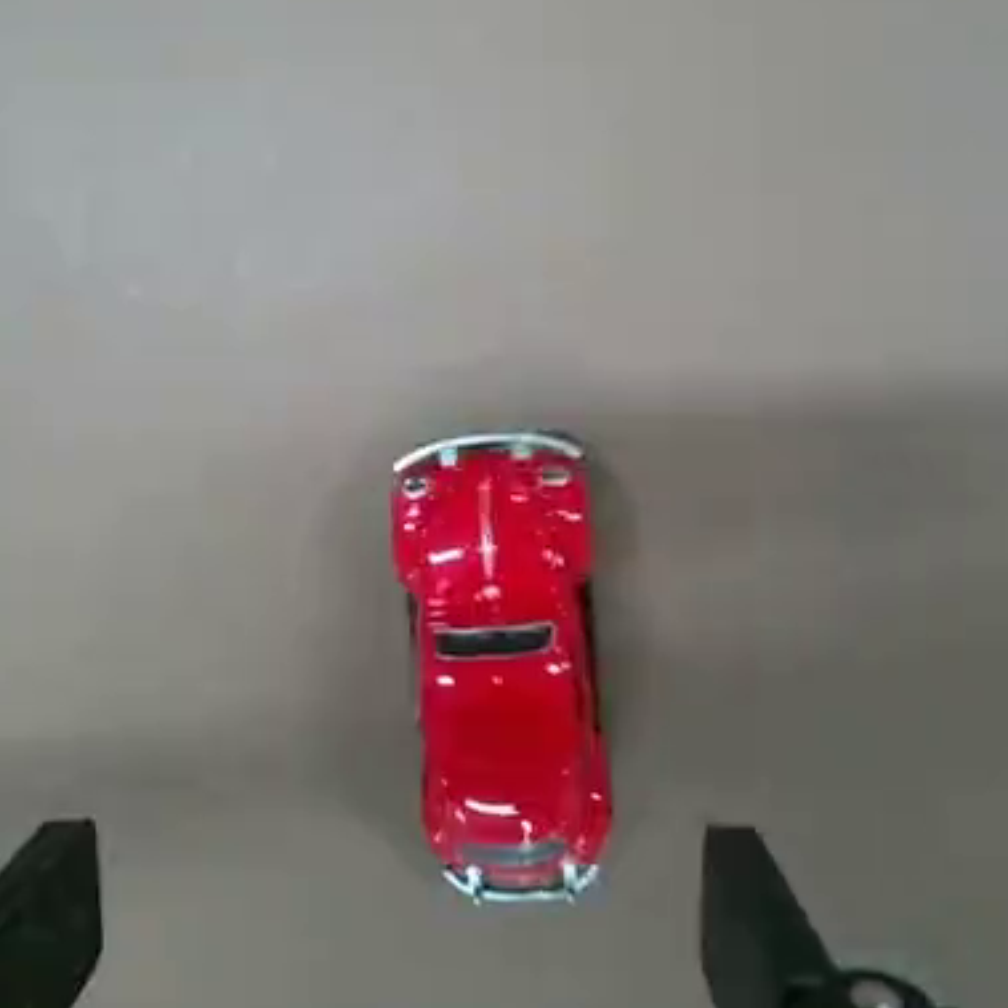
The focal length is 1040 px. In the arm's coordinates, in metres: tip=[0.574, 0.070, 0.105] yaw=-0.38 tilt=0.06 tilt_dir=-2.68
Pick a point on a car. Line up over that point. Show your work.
Car: at (496, 655)
Where the gripper would land: (445, 672)
Offset right in the picture ≈ 0.011 m
Offset up in the picture ≈ 0.004 m
Picture right, in the arm's axes = (cos(yaw), sin(yaw)) = (cos(-0.38), sin(-0.38)) = (0.929, -0.371)
Picture up, in the arm's axes = (-sin(yaw), cos(yaw)) = (0.371, 0.929)
Move = offset right · picture right + offset up · picture up = 0.011 · (0.929, -0.371) + 0.004 · (0.371, 0.929) = (0.012, 0.000) m
New position = tip + move = (0.574, 0.070) + (0.012, 0.000) = (0.586, 0.070) m
Distance to move = √(0.012² + 0.000²) = 0.012 m
Lined up to begin with (within 0.02 m)? 0.012 < 0.02, so yes
